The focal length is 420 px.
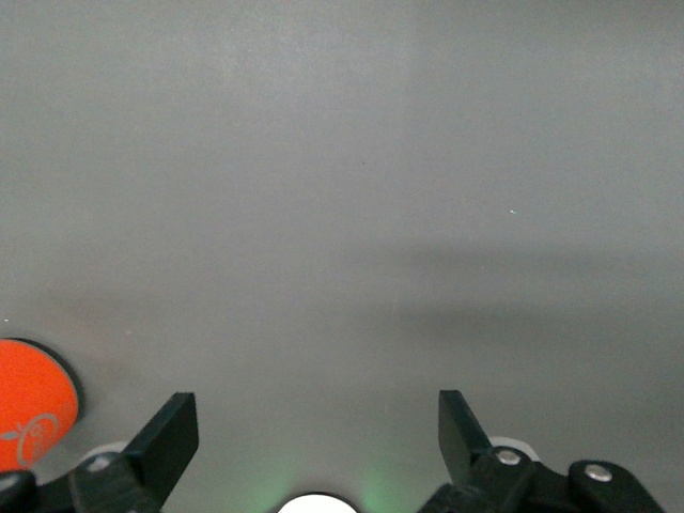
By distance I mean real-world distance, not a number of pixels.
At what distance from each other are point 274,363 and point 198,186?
10.47 inches

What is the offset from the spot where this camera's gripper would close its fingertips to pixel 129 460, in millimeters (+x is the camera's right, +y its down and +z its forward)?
(-49, -8, -52)

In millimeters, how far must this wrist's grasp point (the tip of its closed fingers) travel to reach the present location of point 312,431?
499

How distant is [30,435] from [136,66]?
484mm

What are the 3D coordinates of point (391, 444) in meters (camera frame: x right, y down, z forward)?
(0.069, 0.274, 0.618)

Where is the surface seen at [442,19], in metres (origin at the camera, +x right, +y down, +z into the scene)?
(0.108, -0.268, 0.456)

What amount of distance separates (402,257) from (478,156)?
153 millimetres

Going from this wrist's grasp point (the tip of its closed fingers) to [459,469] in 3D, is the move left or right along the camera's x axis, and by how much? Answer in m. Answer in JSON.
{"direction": "right", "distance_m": 0.045}

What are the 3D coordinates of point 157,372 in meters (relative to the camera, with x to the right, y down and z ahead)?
(-0.279, 0.166, 0.613)

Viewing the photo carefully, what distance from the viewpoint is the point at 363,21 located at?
1.516ft

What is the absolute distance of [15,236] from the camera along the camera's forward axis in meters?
0.567

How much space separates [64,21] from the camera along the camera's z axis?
19.07 inches

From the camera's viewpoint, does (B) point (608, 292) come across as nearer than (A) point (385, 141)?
No

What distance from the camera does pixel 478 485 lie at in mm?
92

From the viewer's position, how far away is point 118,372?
0.618m

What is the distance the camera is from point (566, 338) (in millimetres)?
552

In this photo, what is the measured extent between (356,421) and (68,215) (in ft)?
1.620

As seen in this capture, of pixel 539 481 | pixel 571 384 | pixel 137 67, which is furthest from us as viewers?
pixel 571 384

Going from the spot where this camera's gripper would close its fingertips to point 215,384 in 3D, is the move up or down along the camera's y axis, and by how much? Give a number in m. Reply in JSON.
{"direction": "down", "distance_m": 0.120}

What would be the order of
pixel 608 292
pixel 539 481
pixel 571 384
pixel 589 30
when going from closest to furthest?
pixel 539 481
pixel 589 30
pixel 608 292
pixel 571 384

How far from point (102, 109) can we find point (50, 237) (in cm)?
19.5

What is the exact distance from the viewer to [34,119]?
0.519 m

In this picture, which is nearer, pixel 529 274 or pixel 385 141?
pixel 385 141

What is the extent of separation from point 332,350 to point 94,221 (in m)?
0.367

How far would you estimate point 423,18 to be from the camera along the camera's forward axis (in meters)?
0.457

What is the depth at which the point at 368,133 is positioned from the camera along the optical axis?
0.495 meters

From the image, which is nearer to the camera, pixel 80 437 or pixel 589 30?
pixel 589 30
